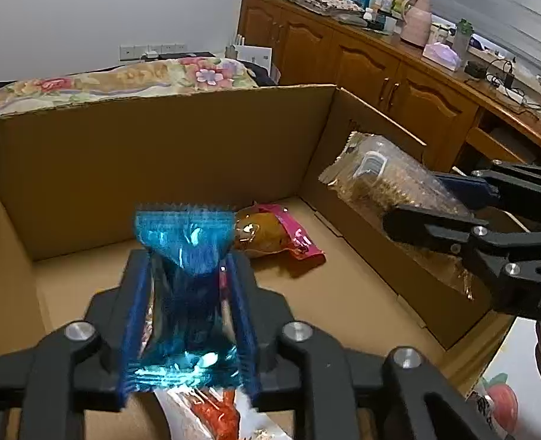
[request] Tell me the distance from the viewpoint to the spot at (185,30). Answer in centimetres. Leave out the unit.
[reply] 188.7
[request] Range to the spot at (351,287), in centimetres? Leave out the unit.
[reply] 31.1
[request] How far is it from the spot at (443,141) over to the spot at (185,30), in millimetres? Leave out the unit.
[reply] 1542
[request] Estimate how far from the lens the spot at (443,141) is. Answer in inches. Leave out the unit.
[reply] 51.1
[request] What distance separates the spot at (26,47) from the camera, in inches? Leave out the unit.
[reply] 54.3
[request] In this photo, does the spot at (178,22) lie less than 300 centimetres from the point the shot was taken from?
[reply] Yes.
